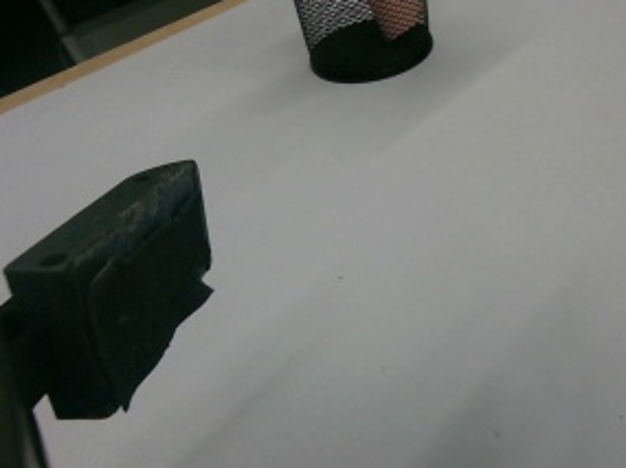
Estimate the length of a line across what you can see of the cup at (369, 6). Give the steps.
True size ≈ 7.7 cm
Edges: (298, 14), (425, 1)
Size in pixels = √((425 - 298)² + (14 - 1)²) = 128 px
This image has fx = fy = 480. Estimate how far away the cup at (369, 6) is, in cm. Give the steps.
Distance = focal length · true size / size in pixels = 480 · 7.7 / 128 = 28.9 cm
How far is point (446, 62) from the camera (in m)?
0.299
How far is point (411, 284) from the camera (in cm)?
17.4
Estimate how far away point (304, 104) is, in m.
0.289
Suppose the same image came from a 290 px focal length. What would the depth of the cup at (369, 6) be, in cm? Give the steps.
Distance = focal length · true size / size in pixels = 290 · 7.7 / 128 = 17.4 cm
